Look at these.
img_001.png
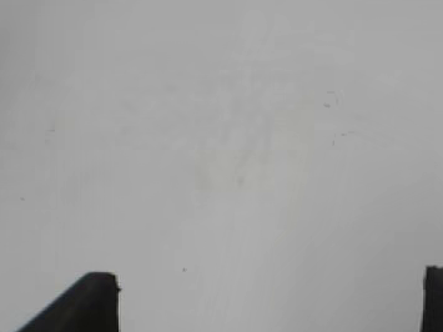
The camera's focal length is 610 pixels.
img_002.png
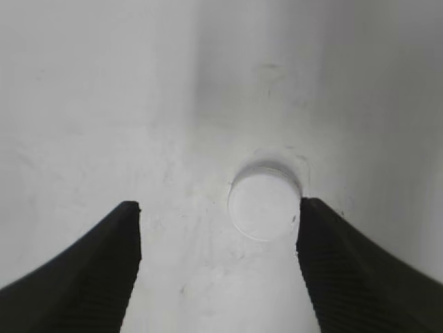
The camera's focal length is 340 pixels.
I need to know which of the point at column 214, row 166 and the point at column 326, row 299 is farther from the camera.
point at column 214, row 166

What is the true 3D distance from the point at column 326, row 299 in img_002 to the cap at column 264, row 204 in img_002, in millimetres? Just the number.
94

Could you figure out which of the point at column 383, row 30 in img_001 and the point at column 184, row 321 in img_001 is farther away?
point at column 383, row 30 in img_001

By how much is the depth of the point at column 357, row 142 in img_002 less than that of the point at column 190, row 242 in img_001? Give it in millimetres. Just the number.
245

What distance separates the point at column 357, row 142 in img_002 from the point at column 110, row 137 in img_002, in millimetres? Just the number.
135

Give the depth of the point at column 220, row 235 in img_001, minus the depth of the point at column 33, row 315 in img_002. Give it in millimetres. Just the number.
358

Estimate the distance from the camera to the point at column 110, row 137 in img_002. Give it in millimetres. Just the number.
196

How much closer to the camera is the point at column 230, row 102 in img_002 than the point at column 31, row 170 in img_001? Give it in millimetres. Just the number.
303

